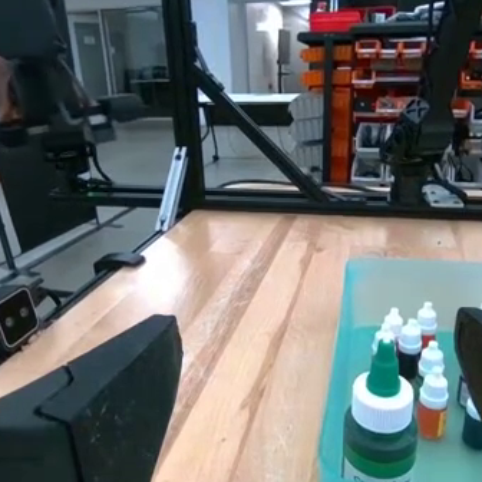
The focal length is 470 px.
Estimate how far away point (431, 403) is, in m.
0.29
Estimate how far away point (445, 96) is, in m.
0.64
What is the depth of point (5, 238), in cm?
247.0
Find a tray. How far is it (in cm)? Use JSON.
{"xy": [461, 474], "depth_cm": 27.9}
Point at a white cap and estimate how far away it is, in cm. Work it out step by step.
Pixel: (383, 415)
Opposite edges: (352, 402), (412, 402)
Size in pixels = 412 - 352 = 60 px
Actual size ≈ 2.7 cm
Depth = focal length * actual size / size in pixels = 470 * 2.7 / 60 = 21.1 cm
